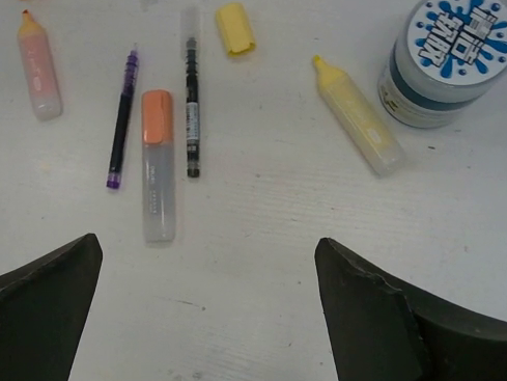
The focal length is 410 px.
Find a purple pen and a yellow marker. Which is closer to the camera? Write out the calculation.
Purple pen: at (121, 118), depth ≈ 32.6 cm
Yellow marker: at (359, 118), depth ≈ 28.8 cm
Depths: 28.8 < 32.6
Closer: yellow marker
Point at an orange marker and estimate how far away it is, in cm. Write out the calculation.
Position in the image: (159, 165)
Edge pixels: (156, 90), (160, 243)
Apparent size = √((160 − 156)² + (243 − 90)²) = 153 px
Physical size ≈ 11.8 cm
Distance = focal length × physical size ÷ apparent size = 410 × 11.8 ÷ 153 = 31.6 cm
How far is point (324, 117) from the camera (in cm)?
30.5
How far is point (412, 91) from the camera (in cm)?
24.8
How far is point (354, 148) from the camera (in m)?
0.30
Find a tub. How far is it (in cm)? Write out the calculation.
Position in the image: (451, 51)
Edge pixels: (409, 15), (482, 94)
Apparent size = √((482 − 409)² + (94 − 15)²) = 108 px
Physical size ≈ 6.2 cm
Distance = focal length × physical size ÷ apparent size = 410 × 6.2 ÷ 108 = 23.5 cm
